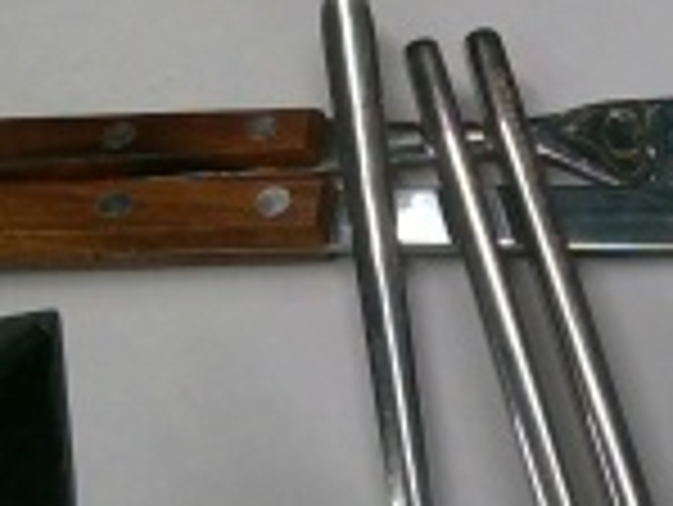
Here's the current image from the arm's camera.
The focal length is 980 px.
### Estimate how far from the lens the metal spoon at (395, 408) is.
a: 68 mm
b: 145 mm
b: 145 mm

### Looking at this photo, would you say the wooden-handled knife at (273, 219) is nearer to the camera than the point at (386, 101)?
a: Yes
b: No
a: Yes

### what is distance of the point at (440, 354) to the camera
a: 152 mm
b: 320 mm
a: 152 mm

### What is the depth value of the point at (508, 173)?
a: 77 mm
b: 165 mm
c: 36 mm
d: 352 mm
b: 165 mm

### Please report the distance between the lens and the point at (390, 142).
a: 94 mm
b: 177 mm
b: 177 mm

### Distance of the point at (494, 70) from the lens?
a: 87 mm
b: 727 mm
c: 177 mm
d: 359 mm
c: 177 mm

